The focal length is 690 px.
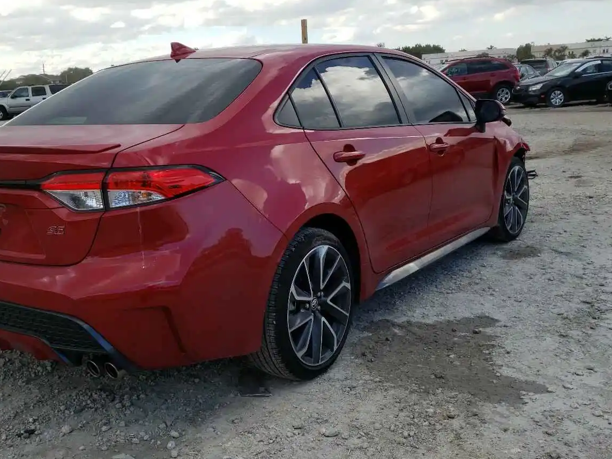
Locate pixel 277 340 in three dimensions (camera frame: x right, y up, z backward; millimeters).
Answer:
(-129, -508, -3157)

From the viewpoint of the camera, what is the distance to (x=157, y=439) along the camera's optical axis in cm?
296

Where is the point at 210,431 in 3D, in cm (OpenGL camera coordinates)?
(-41, -88, -301)

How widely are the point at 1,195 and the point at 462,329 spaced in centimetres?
256

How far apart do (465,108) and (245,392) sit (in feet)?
9.06

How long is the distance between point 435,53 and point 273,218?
252 ft

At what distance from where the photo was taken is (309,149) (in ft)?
11.1

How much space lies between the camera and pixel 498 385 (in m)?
3.29

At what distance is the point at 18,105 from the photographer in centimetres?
3358

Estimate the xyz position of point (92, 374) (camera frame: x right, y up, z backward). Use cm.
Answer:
(-90, -61, -291)

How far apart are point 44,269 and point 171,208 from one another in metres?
0.58

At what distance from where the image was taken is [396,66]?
4.41m

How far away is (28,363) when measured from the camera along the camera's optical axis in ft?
12.1

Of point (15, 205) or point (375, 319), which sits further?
point (375, 319)

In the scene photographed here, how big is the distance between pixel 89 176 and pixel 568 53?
82.0m

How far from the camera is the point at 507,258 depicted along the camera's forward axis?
17.6 feet

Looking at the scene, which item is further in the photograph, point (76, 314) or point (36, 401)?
point (36, 401)

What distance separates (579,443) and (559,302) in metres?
1.70

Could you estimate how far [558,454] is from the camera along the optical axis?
271 cm

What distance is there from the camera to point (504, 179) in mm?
5446

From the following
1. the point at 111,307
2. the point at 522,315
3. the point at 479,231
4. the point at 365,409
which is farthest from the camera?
the point at 479,231

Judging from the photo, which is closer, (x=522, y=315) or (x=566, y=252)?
(x=522, y=315)

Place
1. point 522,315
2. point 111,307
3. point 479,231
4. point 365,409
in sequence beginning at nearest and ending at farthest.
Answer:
1. point 111,307
2. point 365,409
3. point 522,315
4. point 479,231
